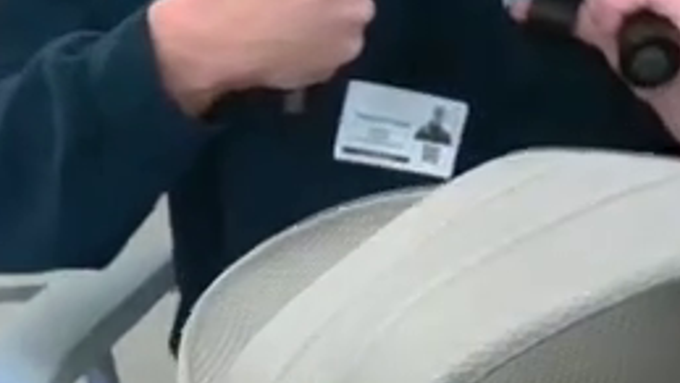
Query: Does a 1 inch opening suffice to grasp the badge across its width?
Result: no
